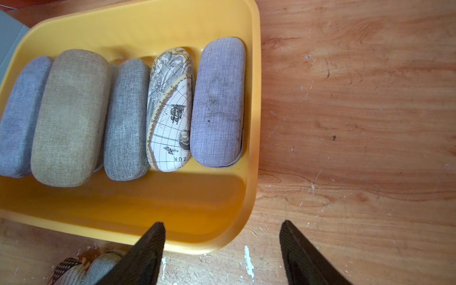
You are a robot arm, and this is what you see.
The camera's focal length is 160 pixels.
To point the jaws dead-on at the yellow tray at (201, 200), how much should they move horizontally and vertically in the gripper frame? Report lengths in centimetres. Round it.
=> It's 3 centimeters to the left and 6 centimeters down in the gripper's frame.
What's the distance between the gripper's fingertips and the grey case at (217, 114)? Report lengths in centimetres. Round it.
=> I'd put it at 11 centimeters.
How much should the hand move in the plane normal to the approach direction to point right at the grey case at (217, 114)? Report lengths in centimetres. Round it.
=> The sideways and vertical offset from the gripper's axis to the grey case at (217, 114) is 1 centimeter to the left and 3 centimeters up.
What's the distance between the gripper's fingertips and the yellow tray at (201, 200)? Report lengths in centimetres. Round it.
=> I'd put it at 11 centimeters.
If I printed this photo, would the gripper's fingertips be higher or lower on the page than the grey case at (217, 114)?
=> In the photo, the gripper's fingertips appear lower than the grey case at (217, 114).
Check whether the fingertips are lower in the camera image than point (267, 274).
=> No.
